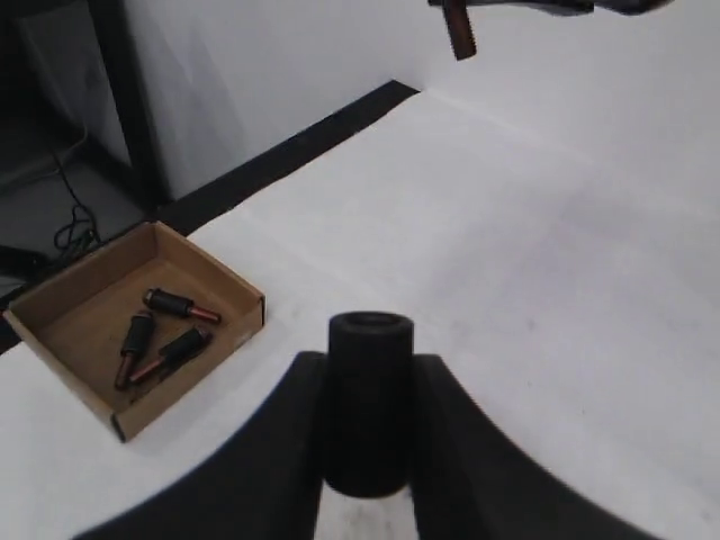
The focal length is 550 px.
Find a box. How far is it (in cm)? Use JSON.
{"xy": [73, 320], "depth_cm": 51.0}
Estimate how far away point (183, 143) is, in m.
1.458
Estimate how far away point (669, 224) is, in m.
0.654
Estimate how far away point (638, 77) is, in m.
0.656
